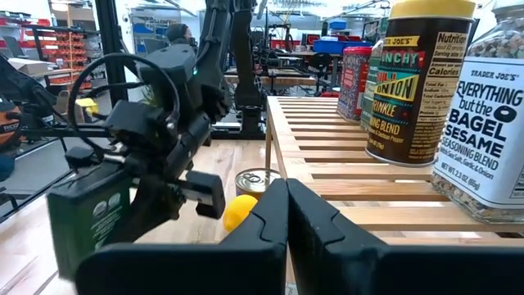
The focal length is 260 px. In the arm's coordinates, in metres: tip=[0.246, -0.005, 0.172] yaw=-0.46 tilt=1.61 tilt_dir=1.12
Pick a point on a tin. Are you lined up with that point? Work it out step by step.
Tin: pixel (254, 179)
Where the gripper would land if lowered vertically: (283, 232)
Error right in the picture ~ -0.019 m
Error up in the picture ~ 0.303 m
Picture right, in the arm's axes = (cos(yaw), sin(yaw)) = (cos(-0.46), sin(-0.46)) = (0.896, -0.444)
Picture up, in the arm's axes = (-sin(yaw), cos(yaw)) = (0.444, 0.896)
Move = error right * picture right + error up * picture up = -0.019 * (0.896, -0.444) + 0.303 * (0.444, 0.896) = (0.118, 0.280) m
New position = tip + move = (0.246, -0.005) + (0.118, 0.280) = (0.364, 0.275) m
Length of the move = sqrt(0.118**2 + 0.280**2) = 0.304 m
Lined up (within 0.02 m)? 0.304 >= 0.02, so no
